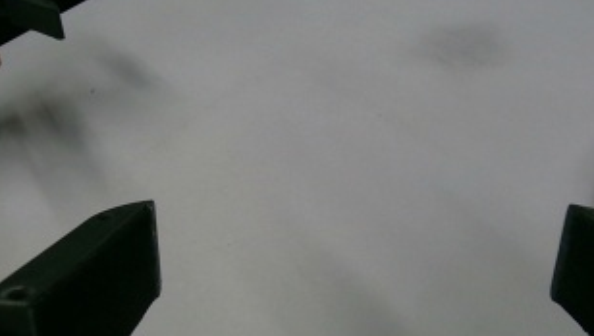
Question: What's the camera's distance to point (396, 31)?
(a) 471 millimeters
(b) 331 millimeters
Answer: (b)

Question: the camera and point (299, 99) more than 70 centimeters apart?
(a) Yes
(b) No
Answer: (b)

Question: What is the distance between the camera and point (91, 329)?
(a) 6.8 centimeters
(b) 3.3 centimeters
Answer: (a)

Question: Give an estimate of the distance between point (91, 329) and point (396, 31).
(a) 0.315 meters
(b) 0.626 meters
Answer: (a)

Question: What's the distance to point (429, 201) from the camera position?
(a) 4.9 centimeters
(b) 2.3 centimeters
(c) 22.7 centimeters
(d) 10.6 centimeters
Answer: (c)

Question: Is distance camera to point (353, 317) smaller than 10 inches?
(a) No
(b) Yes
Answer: (b)

